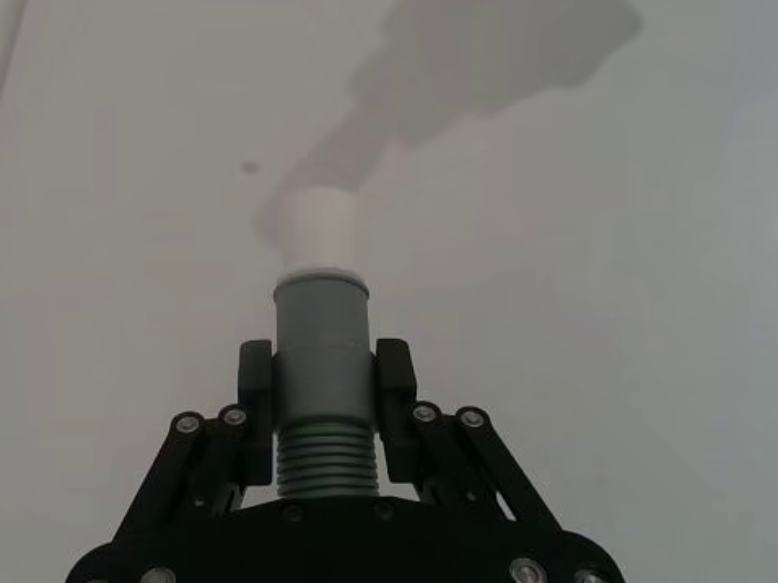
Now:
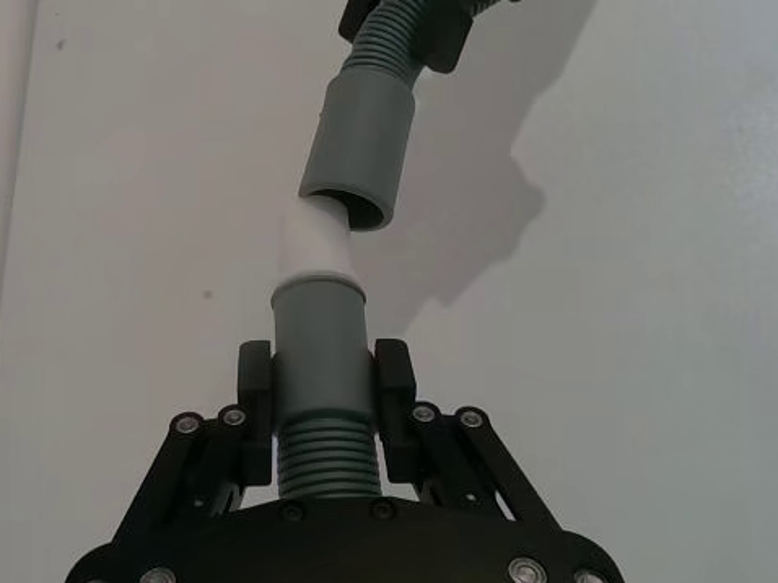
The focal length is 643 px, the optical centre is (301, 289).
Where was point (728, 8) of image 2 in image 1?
out of view
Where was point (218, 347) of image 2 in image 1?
[264, 231]
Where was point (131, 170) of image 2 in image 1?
[180, 5]
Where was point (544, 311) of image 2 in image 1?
[691, 255]
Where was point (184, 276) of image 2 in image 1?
[232, 139]
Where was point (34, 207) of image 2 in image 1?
[56, 32]
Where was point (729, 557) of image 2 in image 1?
out of view
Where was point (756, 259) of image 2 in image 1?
out of view
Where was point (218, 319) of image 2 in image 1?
[268, 198]
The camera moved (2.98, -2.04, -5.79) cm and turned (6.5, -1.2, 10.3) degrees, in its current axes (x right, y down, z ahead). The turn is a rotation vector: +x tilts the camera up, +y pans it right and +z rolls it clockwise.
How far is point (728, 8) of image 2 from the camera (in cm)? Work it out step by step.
Same point in image 1: out of view, so can't triangulate
Depth by eye: about 28.3 cm
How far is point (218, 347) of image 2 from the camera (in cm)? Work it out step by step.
Same point in image 1: (264, 231)
Lens distortion: small
With the camera's turn undone = (264, 231) rotated by (-6.5, 1.2, -10.3) degrees = (274, 310)
Shift in x = 274 - 218 = 56 px
Pixels from centre = 274 - 301 = -27 px
Depth = (focal length * move right - pixels from centre * move ahead) / shift = (643 * 2.98 - (-27) * (-5.79)) / 56 = (1916.14 - 156.33) / 56 = 1759.81 / 56 = 31.4 cm
